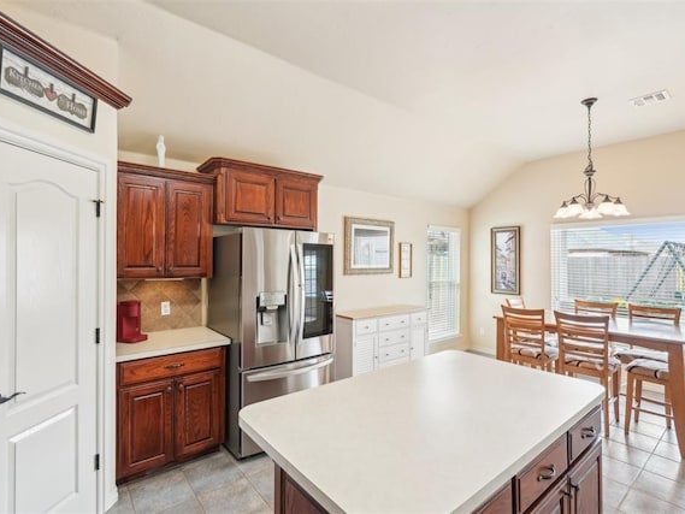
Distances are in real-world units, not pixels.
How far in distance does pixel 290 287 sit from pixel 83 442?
166cm

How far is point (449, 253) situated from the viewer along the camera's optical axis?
5911 millimetres

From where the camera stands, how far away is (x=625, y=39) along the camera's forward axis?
7.97 ft

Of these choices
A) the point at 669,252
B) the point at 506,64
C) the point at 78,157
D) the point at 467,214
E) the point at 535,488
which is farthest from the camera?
the point at 467,214

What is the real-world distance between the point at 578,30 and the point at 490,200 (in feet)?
11.9

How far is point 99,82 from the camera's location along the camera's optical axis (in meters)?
1.90

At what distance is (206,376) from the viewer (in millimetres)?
2644

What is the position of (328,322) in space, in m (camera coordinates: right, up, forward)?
(-0.14, -0.62, 3.26)

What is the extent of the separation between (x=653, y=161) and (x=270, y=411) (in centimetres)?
528

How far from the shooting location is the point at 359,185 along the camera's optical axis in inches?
176

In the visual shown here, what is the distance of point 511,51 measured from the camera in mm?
2503

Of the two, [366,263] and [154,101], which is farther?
[366,263]

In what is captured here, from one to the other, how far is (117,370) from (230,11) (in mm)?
2424

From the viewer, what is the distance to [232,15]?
2.07 meters

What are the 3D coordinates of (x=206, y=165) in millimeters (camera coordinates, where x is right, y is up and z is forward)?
(-1217, 815, 2986)

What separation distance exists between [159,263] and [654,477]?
3964mm

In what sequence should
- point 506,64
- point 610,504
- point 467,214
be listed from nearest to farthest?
1. point 610,504
2. point 506,64
3. point 467,214

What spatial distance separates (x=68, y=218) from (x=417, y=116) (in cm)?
316

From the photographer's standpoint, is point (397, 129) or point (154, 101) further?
point (397, 129)

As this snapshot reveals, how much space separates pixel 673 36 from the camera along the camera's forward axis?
2429mm

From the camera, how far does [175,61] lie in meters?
2.33

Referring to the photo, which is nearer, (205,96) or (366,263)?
(205,96)

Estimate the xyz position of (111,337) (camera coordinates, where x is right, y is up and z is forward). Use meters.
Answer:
(-1.46, -0.51, 2.09)
